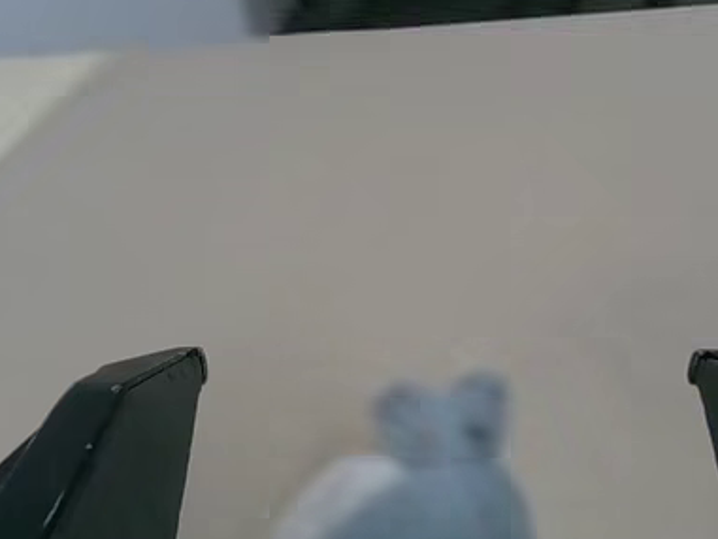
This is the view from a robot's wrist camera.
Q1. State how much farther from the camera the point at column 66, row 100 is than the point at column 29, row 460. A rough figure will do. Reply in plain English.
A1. Relative to the camera, the point at column 66, row 100 is deeper than the point at column 29, row 460 by 50 centimeters.

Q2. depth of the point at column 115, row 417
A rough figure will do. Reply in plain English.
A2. The point at column 115, row 417 has a depth from the camera of 7 centimeters.

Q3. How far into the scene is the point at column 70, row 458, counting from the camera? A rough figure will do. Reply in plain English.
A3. The depth at the point at column 70, row 458 is 7 centimeters.

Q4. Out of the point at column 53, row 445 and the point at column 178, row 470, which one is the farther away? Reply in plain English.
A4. Ranking the point at column 53, row 445 and the point at column 178, row 470 by depth, the farther comes out as the point at column 178, row 470.

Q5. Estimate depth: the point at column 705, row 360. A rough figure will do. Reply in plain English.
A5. Seen from the camera, the point at column 705, row 360 lies at a depth of 10 centimeters.

